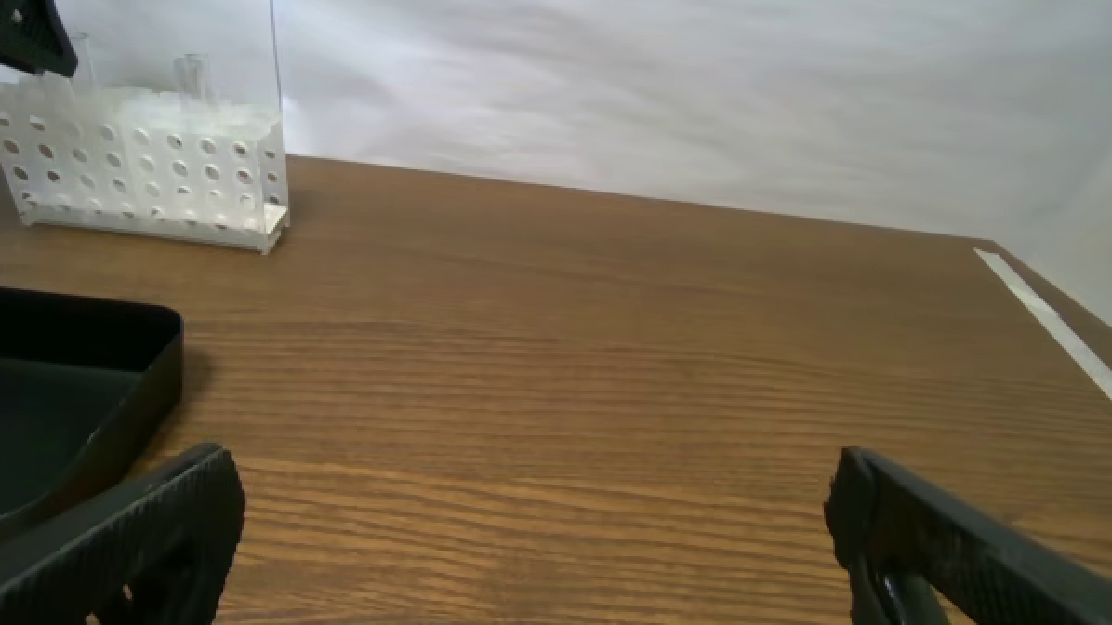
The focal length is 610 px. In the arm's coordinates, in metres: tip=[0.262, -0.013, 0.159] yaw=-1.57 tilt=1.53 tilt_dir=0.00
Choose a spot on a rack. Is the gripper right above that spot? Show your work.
Rack: at (136, 170)
Where the gripper would land: below the picture
Error right in the picture ≈ -0.272 m
Error up in the picture ≈ 0.329 m
Picture right, in the arm's axes = (cos(yaw), sin(yaw)) = (cos(-1.57), sin(-1.57)) = (0.001, -1.000)
Picture up, in the arm's axes = (-sin(yaw), cos(yaw)) = (1.000, 0.001)
Move = error right × picture right + error up × picture up = -0.272 × (0.001, -1.000) + 0.329 × (1.000, 0.001) = (0.329, 0.272) m
New position = tip + move = (0.262, -0.013) + (0.329, 0.272) = (0.591, 0.259) m
Length of the move = √(0.329² + 0.272²) = 0.427 m
Lined up (within 0.02 m)? 0.427 ≥ 0.02, so no
